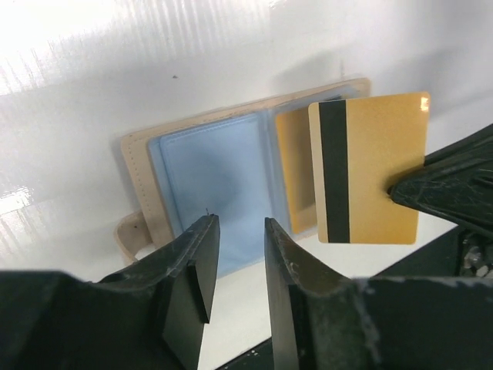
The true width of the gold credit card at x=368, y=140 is 0.051 metres.
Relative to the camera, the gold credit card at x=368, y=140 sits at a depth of 0.147 metres.
